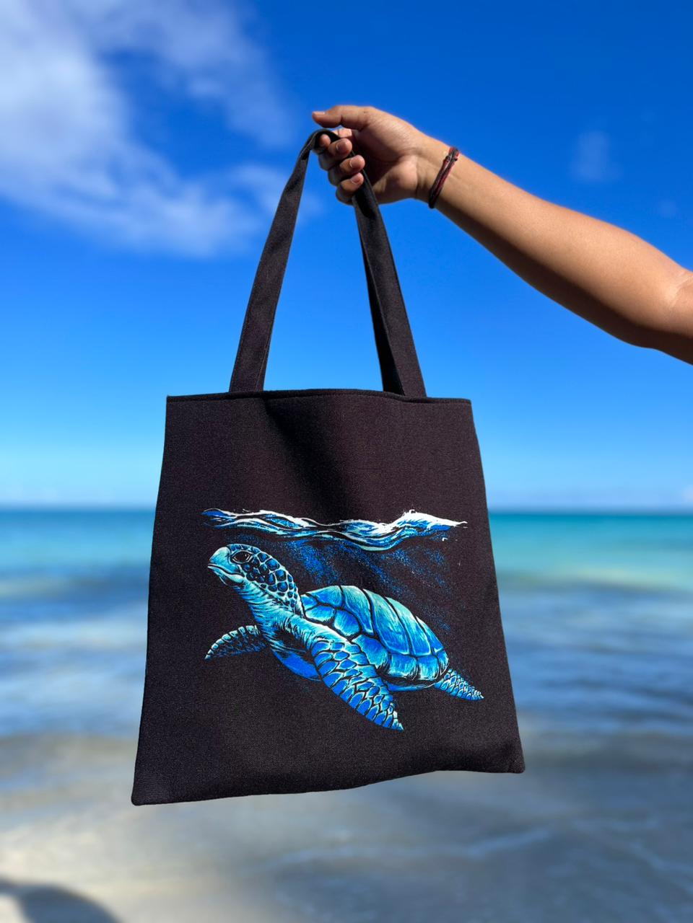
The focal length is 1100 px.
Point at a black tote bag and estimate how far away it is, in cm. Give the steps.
Location: (322, 573)
Edge pixels: (312, 790), (330, 135)
Size in pixels = sqrt((330 - 312)**2 + (790 - 135)**2) = 655 px
Real size ~ 64.4 cm
Depth = focal length * real size / size in pixels = 1100 * 64.4 / 655 = 108.2 cm
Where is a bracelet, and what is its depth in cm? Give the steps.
Location: (442, 174)
Edge pixels: (429, 207), (455, 148)
Size in pixels = sqrt((455 - 429)**2 + (207 - 148)**2) = 64 px
Real size ~ 6.3 cm
Depth = focal length * real size / size in pixels = 1100 * 6.3 / 64 = 108.3 cm
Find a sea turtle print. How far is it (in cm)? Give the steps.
Location: (336, 636)
Edge pixels: (208, 567), (475, 699)
Size in pixels = sqrt((475 - 208)**2 + (699 - 567)**2) = 298 px
Real size ~ 28.9 cm
Depth = focal length * real size / size in pixels = 1100 * 28.9 / 298 = 106.7 cm
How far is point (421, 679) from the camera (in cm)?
107.7
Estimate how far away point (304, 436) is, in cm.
108.6
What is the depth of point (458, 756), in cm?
108.9
